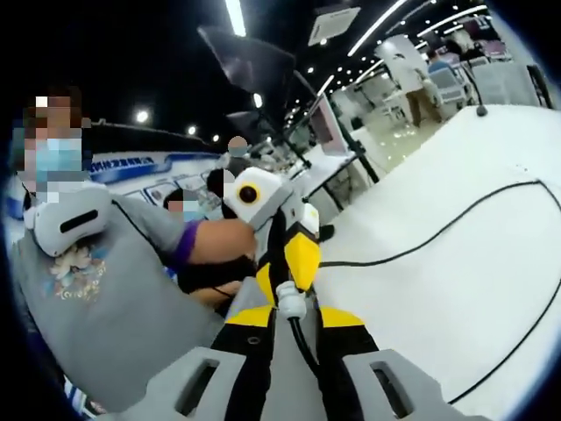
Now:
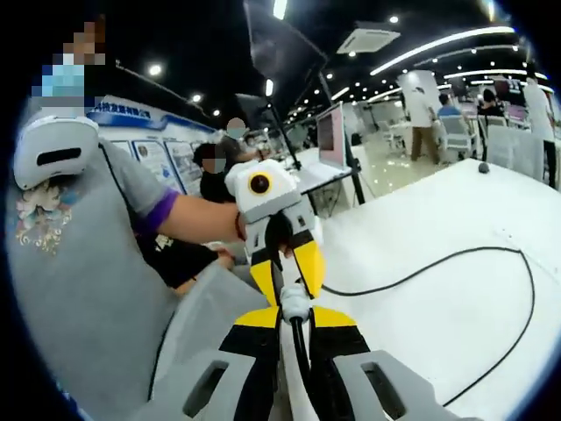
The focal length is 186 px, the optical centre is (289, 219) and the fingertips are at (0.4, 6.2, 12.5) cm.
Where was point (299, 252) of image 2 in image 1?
[287, 248]
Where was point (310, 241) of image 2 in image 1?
[297, 234]
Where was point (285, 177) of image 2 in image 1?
[269, 179]
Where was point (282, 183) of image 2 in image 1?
[268, 186]
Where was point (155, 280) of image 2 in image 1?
[194, 303]
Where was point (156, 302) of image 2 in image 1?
[197, 322]
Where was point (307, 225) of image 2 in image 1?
[296, 217]
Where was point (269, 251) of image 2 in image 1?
[270, 253]
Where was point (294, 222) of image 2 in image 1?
[287, 217]
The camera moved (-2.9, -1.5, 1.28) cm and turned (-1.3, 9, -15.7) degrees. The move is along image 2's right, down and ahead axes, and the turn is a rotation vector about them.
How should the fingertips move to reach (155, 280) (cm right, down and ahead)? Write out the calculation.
Same point in image 1: (194, 303)
Lens distortion: too large to triangulate
Depth ~ 24.0 cm
Right of the camera ~ -22.4 cm
Down from the camera ~ 10.2 cm
From the fingertips = (right, down, depth) - fingertips = (-22.4, 10.2, 24.0) - (0.4, 6.2, 12.5) = (-22.8, 4.0, 11.5) cm
Between the fingers? no
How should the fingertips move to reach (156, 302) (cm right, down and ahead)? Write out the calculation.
Same point in image 1: (197, 322)
Lens distortion: too large to triangulate
Depth ~ 21.0 cm
Right of the camera ~ -20.4 cm
Down from the camera ~ 12.7 cm
From the fingertips = (right, down, depth) - fingertips = (-20.4, 12.7, 21.0) - (0.4, 6.2, 12.5) = (-20.8, 6.5, 8.5) cm
Between the fingers? no
